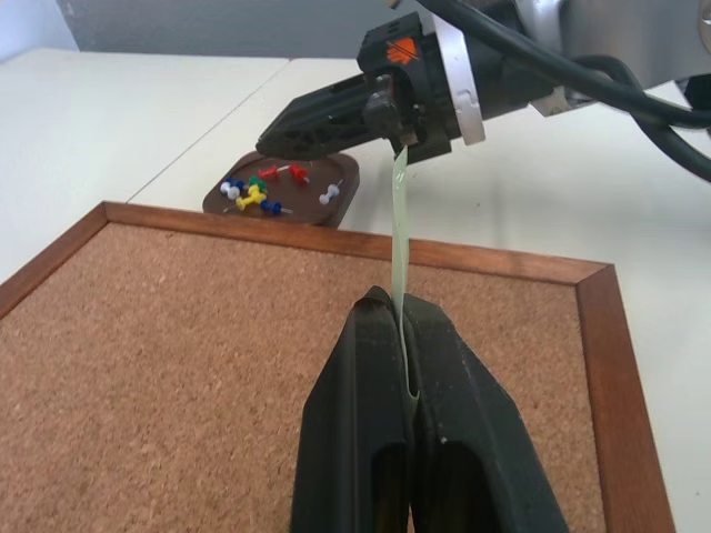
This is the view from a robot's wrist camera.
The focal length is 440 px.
shallower of point 627,383 and point 144,173: Point 627,383.
distant one of point 598,70, point 84,275: Point 84,275.
point 333,265 observed depth: 218 millimetres.
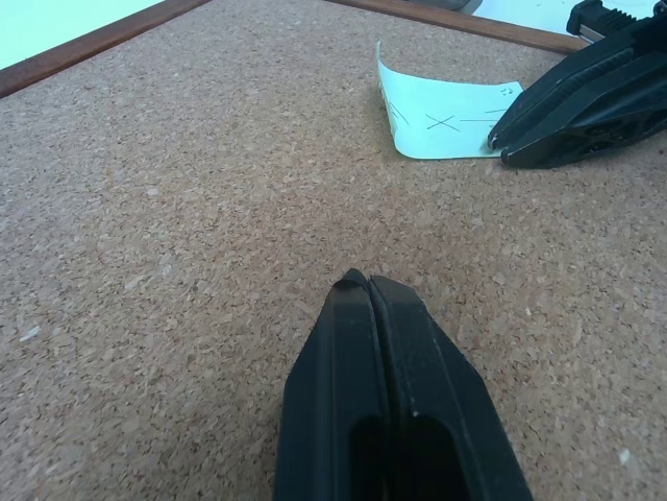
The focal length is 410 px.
shallower of point 278,128 and point 295,348: Point 295,348.
distant one of point 311,266, point 606,425: Point 311,266.
point 79,313 observed depth: 101 millimetres.
